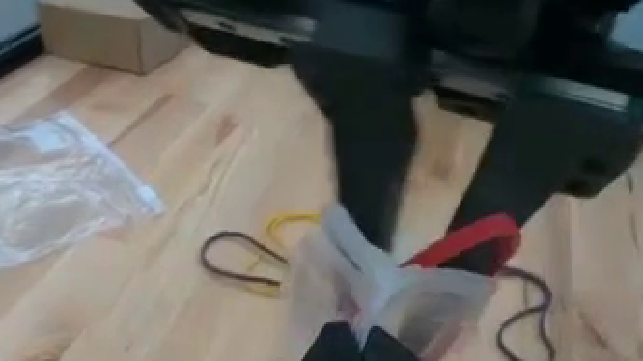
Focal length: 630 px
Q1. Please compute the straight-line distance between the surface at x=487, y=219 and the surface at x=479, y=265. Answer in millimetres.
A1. Roughly 11 millimetres.

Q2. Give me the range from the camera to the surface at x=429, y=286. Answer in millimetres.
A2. About 139 millimetres from the camera.

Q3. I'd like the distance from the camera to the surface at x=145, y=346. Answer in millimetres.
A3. Roughly 329 millimetres.

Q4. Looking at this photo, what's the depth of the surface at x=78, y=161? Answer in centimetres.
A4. It's roughly 46.1 centimetres from the lens.

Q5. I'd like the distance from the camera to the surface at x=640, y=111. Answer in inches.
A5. 5.7 inches, roughly.

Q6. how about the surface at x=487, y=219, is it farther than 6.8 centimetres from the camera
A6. Yes

